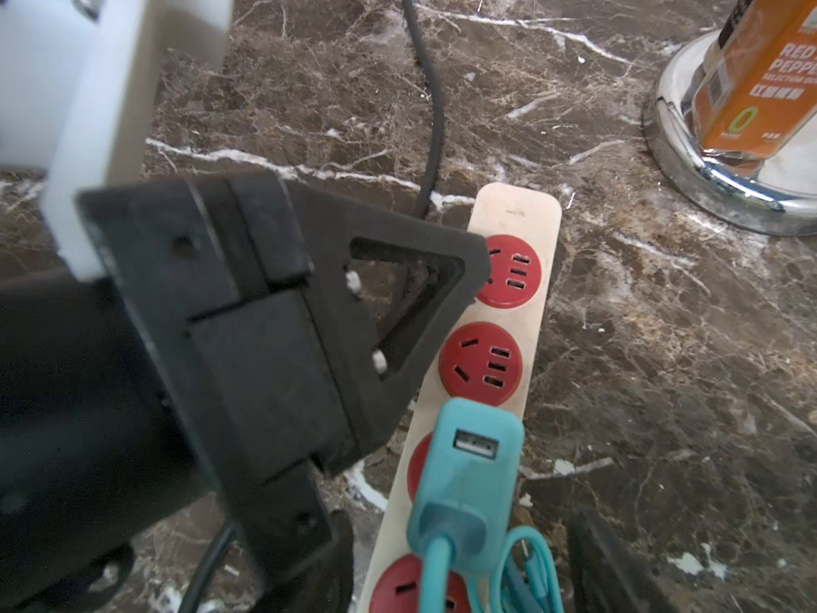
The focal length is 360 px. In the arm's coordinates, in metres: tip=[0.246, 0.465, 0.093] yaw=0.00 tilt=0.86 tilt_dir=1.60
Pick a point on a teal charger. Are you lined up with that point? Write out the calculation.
Teal charger: at (465, 474)
Spot straight below the gripper: (461, 526)
Gap right in the image ≈ 0.001 m
Gap up in the image ≈ 0.012 m
Image right, in the arm's axes = (cos(yaw), sin(yaw)) = (cos(0.00), sin(0.00)) = (1.000, 0.000)
Image up, in the arm's axes = (-sin(yaw), cos(yaw)) = (0.000, 1.000)
Move = gap right × image right + gap up × image up = 0.001 × (1.000, 0.000) + 0.012 × (0.000, 1.000) = (0.001, 0.012) m
Target = tip + move = (0.246, 0.465) + (0.001, 0.012) = (0.247, 0.477) m
Length of the move = √(0.001² + 0.012²) = 0.012 m
Lined up (within 0.02 m)? 0.012 < 0.02, so yes
